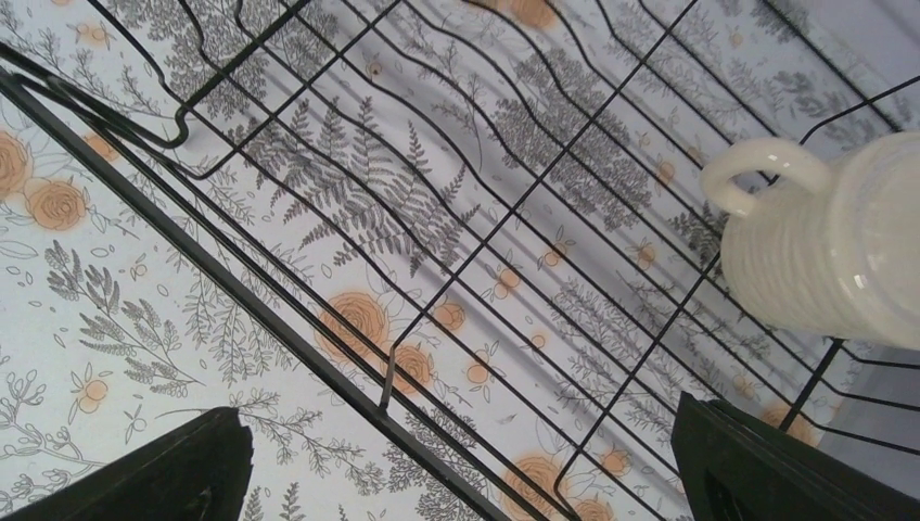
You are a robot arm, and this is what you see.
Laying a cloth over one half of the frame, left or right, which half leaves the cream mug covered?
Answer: right
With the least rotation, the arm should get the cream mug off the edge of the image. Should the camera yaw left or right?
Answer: left
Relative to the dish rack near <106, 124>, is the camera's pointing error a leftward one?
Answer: no
